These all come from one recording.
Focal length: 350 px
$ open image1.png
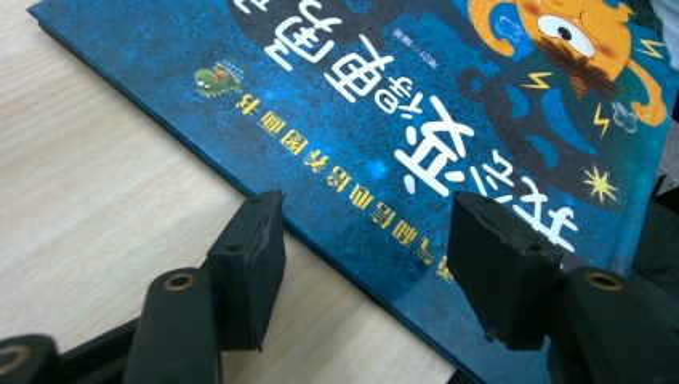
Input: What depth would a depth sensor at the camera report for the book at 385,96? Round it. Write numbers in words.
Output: five inches
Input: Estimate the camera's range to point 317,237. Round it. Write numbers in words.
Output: four inches
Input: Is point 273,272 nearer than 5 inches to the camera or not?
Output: yes
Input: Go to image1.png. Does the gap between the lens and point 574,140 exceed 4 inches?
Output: yes
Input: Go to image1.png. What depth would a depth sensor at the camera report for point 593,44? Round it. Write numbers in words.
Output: seven inches
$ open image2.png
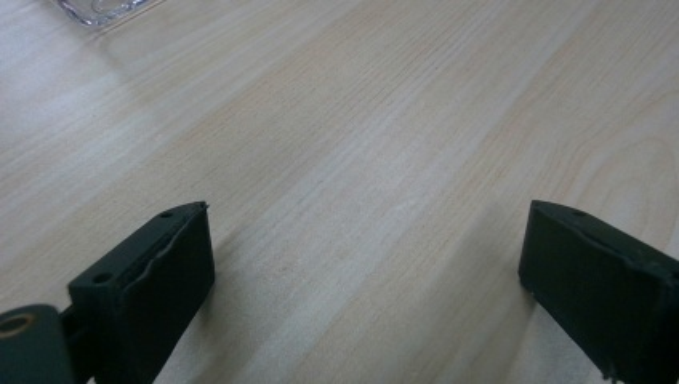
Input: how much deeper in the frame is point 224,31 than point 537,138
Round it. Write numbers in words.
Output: one inch
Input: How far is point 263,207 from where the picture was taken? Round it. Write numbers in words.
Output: four inches
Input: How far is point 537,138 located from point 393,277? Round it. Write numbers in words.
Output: three inches
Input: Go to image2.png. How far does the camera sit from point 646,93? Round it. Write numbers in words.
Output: five inches
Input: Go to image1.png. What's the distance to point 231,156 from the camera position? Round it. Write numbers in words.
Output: four inches
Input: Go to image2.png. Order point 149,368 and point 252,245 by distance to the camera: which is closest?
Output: point 149,368
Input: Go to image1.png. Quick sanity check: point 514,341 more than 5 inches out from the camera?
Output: no
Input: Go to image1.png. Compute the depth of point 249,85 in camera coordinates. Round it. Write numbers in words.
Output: four inches
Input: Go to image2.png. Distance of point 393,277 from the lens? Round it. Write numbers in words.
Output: four inches
